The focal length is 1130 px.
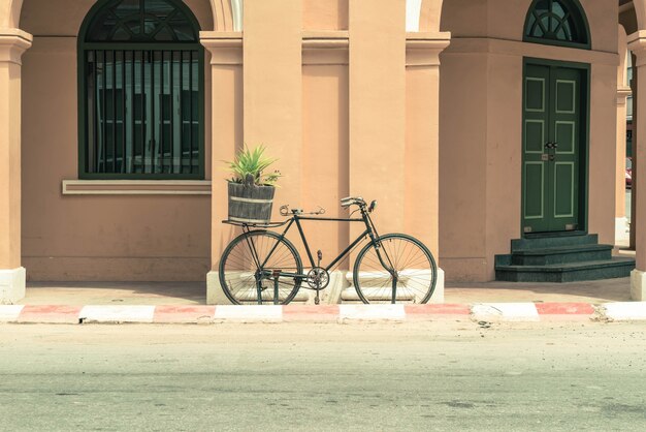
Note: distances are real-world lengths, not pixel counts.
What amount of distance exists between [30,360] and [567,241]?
26.9 ft

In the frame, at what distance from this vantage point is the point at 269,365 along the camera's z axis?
8.10m

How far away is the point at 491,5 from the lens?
44.9ft

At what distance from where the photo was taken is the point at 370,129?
11.2 metres

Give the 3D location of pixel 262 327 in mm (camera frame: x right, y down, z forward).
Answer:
(-538, 989, 10117)

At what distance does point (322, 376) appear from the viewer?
25.2ft

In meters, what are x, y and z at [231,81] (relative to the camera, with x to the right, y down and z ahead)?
(-0.91, -1.34, 11.31)

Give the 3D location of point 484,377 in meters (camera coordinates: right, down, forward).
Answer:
(1.09, 1.09, 7.63)

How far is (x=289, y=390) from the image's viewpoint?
7.24m

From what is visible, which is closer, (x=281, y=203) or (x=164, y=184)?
(x=281, y=203)

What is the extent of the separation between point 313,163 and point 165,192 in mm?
2623

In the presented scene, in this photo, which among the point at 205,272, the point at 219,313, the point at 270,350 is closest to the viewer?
the point at 270,350

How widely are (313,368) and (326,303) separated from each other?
329 centimetres

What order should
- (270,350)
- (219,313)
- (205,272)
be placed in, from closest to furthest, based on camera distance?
(270,350)
(219,313)
(205,272)

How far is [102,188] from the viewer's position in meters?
13.3

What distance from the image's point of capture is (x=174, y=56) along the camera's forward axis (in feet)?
43.9

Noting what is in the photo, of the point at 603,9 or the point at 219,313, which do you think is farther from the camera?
the point at 603,9

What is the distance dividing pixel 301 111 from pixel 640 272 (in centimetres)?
379

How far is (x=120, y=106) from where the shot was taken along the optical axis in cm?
1345

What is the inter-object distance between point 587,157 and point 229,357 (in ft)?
25.6

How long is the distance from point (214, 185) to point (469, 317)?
2875mm

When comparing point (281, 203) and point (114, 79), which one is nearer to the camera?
point (281, 203)

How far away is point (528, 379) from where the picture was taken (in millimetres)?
7566
